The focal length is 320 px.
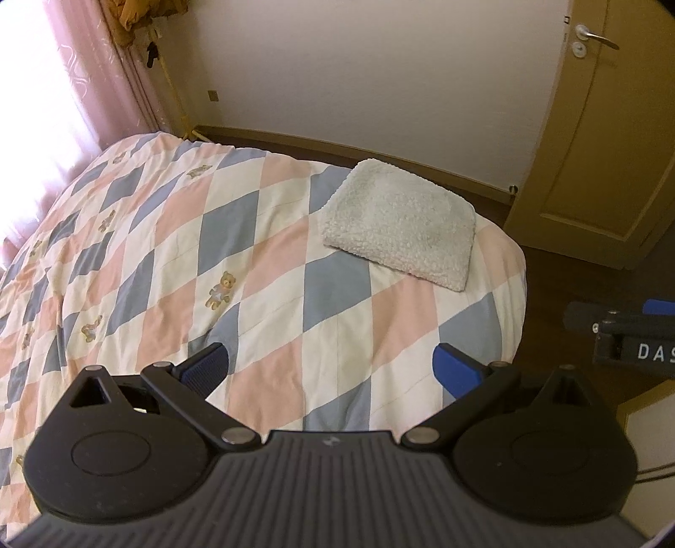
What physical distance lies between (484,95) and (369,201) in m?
1.000

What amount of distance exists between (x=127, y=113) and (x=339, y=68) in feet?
4.181

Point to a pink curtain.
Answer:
(85, 84)

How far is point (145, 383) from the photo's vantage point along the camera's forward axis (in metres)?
0.082

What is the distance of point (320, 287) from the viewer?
1.861 feet

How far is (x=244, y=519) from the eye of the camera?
3.7 centimetres

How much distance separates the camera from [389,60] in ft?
3.885

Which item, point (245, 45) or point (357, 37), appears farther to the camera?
point (245, 45)

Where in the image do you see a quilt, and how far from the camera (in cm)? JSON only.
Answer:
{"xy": [176, 252], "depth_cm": 61.9}

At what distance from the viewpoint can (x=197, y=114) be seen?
6.598ft

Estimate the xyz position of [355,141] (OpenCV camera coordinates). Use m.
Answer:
(0.134, -0.725, 1.658)

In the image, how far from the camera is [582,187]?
36.75 inches

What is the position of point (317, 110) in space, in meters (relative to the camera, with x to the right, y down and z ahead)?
(-0.080, -0.892, 1.594)

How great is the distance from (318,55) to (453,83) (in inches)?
26.49

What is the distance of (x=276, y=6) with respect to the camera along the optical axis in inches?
44.25

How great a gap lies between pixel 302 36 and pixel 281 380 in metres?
1.537

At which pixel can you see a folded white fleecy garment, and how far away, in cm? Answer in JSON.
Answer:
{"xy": [400, 230], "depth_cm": 55.7}

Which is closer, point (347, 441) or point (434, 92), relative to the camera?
point (347, 441)

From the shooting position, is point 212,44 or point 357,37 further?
point 212,44

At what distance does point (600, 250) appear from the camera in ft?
3.548
